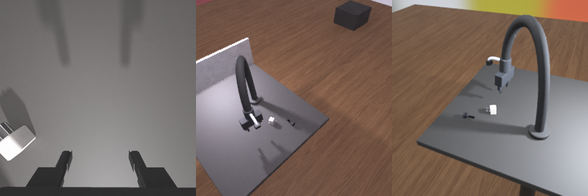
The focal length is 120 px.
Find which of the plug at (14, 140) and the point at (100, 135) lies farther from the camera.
the point at (100, 135)
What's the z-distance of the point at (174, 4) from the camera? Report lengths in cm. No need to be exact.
15 centimeters
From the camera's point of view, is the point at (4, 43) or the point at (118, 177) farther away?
the point at (118, 177)
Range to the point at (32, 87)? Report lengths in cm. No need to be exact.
18 centimeters
